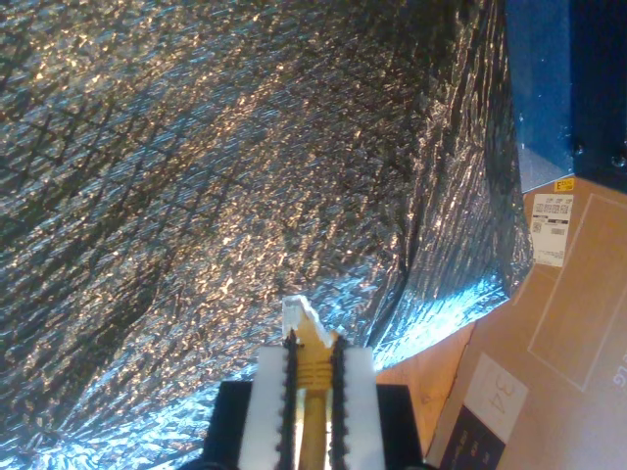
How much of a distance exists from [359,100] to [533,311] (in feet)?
5.644

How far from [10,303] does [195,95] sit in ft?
0.362

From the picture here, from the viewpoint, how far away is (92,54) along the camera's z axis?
21.9 centimetres

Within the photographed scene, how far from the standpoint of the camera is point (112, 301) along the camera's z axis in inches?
10.00

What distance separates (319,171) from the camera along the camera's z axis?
27.6cm

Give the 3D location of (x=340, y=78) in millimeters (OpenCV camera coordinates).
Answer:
(9, -69, 266)

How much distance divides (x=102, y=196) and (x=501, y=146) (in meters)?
0.202

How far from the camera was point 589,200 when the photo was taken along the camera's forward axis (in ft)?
5.431

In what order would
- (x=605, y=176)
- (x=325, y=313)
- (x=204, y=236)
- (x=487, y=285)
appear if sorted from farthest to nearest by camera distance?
(x=605, y=176), (x=487, y=285), (x=325, y=313), (x=204, y=236)

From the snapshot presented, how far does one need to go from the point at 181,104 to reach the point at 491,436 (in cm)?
203.1

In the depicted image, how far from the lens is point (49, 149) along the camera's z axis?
0.741ft

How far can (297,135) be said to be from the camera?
0.266 meters

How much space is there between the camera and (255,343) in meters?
0.289

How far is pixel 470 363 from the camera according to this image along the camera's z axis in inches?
83.69

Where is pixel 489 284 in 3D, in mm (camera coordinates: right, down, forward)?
(98, 30, 349)

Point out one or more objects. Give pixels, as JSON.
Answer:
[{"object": "clear plug", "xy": [298, 316]}, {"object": "cable", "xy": [313, 387]}]

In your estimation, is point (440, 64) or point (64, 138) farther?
point (440, 64)

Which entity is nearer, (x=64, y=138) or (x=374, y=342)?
(x=64, y=138)
